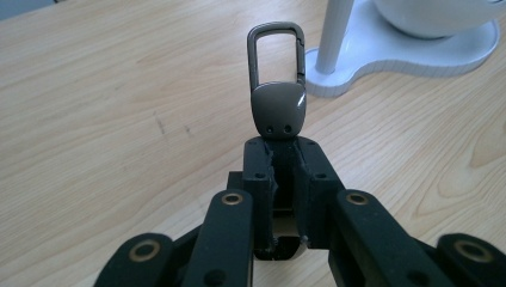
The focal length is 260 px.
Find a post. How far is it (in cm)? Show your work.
Location: (333, 36)
Opposite edges: (322, 32), (343, 38)
Apparent size = sqrt((343 - 322)^2 + (38 - 32)^2) = 22 px
True size ≈ 1.9 cm
Depth = focal length * true size / apparent size = 260 * 1.9 / 22 = 22.5 cm
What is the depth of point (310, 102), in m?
0.255
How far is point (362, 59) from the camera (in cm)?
26.6
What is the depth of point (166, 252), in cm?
5.7
